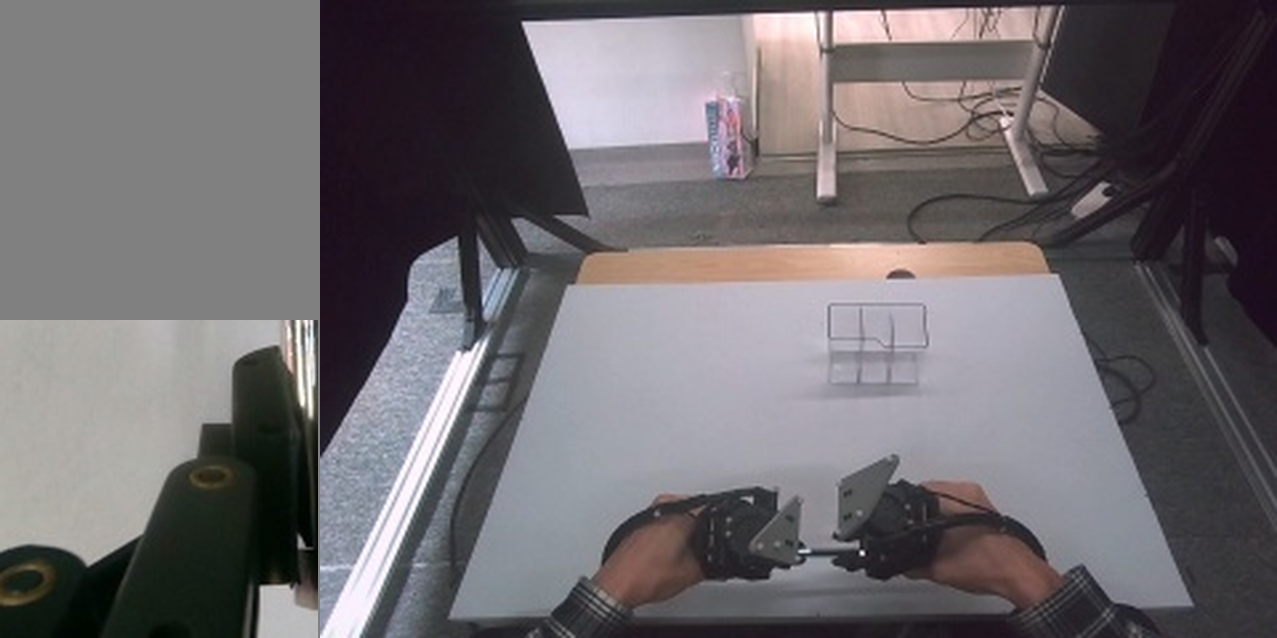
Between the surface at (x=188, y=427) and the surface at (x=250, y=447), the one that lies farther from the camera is the surface at (x=188, y=427).
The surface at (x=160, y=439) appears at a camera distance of 0.17 m.
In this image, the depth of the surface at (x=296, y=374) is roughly 0.10 m.
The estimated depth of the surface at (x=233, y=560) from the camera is 0.06 m.
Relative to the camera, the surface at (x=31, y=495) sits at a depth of 0.18 m.
